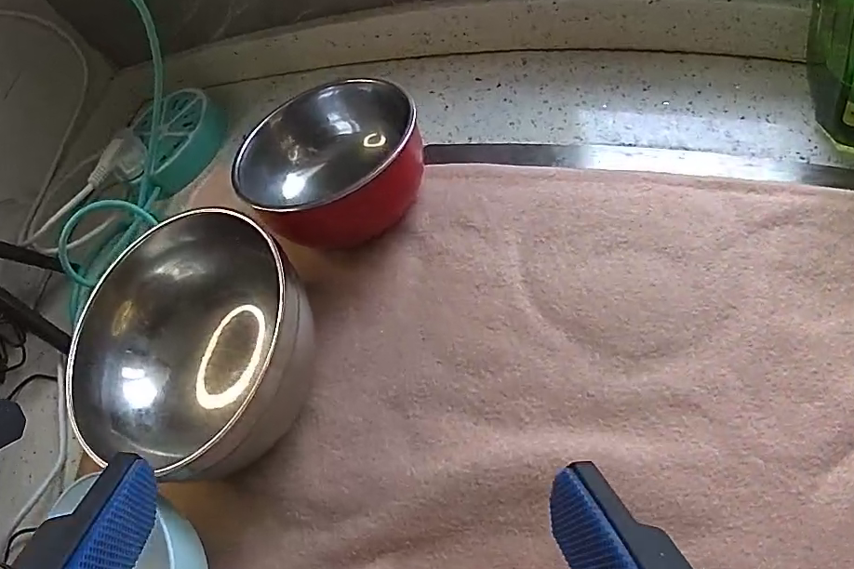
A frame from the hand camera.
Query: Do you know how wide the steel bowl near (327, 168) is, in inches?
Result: A gripper closing on the steel bowl near (327, 168) needs an opening of about 4.2 in.
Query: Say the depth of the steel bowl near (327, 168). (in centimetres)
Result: The distance from the camera to the steel bowl near (327, 168) is 34.1 cm.
